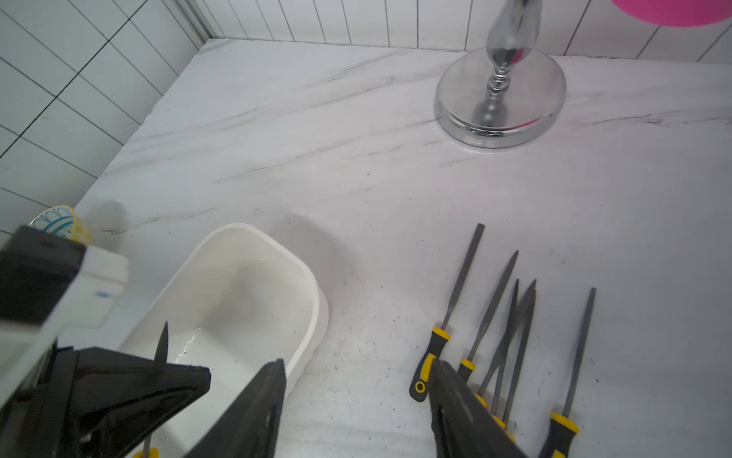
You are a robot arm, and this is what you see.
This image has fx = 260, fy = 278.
Which one's nearer, the surface at 651,90 or the surface at 144,224?
(A) the surface at 651,90 (B) the surface at 144,224
Answer: A
Kindly provide the distance between the surface at 615,347 and the surface at 164,32.
(A) 1699 millimeters (B) 400 millimeters (C) 824 millimeters
Answer: C
Note to self: check how much farther the surface at 69,73 is from the camera than the surface at 604,380.
(A) 338 millimeters (B) 225 millimeters (C) 508 millimeters (D) 149 millimeters
Answer: B
